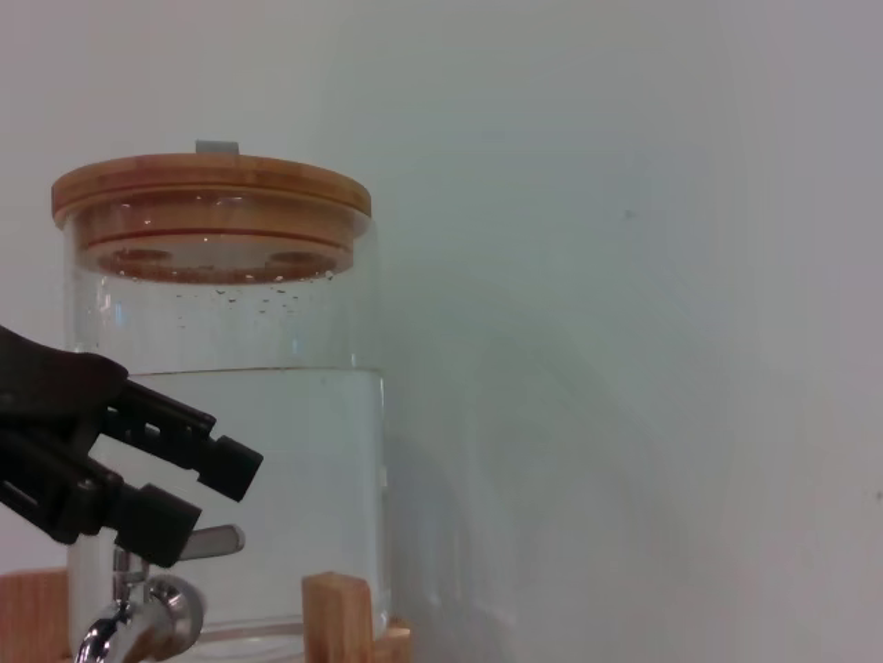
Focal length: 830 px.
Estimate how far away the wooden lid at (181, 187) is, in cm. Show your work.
Real size ≈ 13.3 cm
Edge pixels: (53, 193), (354, 180)
Size in the image = √((354 − 53)² + (193 − 180)²) = 301 px
Distance from the camera = focal length × real size ÷ size in the image = 830 × 13.3 ÷ 301 = 36.7 cm
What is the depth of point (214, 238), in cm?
36.4
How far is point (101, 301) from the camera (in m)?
0.367
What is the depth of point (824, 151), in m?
0.402
